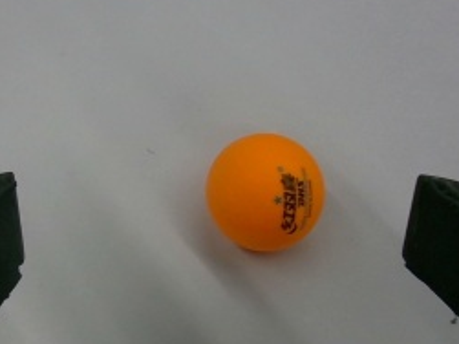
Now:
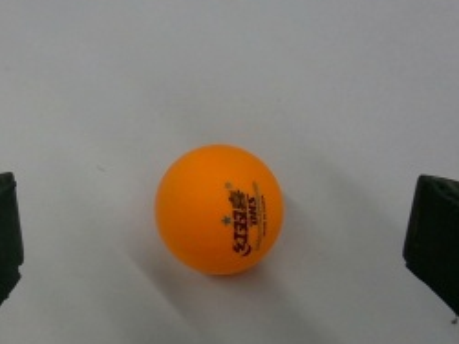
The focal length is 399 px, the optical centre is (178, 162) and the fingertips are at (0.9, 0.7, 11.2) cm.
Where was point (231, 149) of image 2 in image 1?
[280, 137]
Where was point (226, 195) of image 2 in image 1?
[278, 177]
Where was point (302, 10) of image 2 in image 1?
[337, 12]
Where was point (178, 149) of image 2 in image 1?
[226, 137]
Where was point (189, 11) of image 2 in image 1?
[233, 10]
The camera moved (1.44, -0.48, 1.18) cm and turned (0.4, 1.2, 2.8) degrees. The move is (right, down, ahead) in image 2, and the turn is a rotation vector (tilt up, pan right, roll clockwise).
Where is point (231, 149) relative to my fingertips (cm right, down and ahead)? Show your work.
Same point in image 1: (280, 137)
Lens distortion: small
Corrected for the turn = (280, 137) rotated by (-0.4, -1.2, -2.8) degrees = (270, 135)
Parallax in x = 270 - 231 = 39 px
Pixels from centre = 270 - 178 = 92 px
Depth = (focal length * move right - pixels from centre * move ahead) / parallax = (399 * 1.44 - 92 * 1.18) / 39 = (574.56 - 108.56) / 39 = 466 / 39 = 11.9 cm
Right of the camera = (x - centre x) * depth / focal length = (231 - 178) * 11.9 / 399 = 1.6 cm
Down from the camera = (y - centre y) * depth / focal length = (149 - 162) * 11.9 / 399 = -0.4 cm
Offset = (right, down, depth) - fingertips = (1.6, -0.4, 11.9) - (0.9, 0.7, 11.2) = (0.7, -1.1, 0.7) cm
If I closed now, would that point be between the fingertips? maybe
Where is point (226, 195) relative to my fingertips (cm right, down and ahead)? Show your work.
Same point in image 1: (278, 177)
Lens distortion: small
Corrected for the turn = (278, 177) rotated by (-0.4, -1.2, -2.8) degrees = (270, 175)
Parallax in x = 270 - 226 = 44 px
Pixels from centre = 270 - 178 = 92 px
Depth = (focal length * move right - pixels from centre * move ahead) / parallax = (399 * 1.44 - 92 * 1.18) / 44 = (574.56 - 108.56) / 44 = 466 / 44 = 10.6 cm
Right of the camera = (x - centre x) * depth / focal length = (226 - 178) * 10.6 / 399 = 1.3 cm
Down from the camera = (y - centre y) * depth / focal length = (195 - 162) * 10.6 / 399 = 0.9 cm
Offset = (right, down, depth) - fingertips = (1.3, 0.9, 10.6) - (0.9, 0.7, 11.2) = (0.4, 0.2, -0.6) cm
If I closed now, would that point be between the fingertips? yes
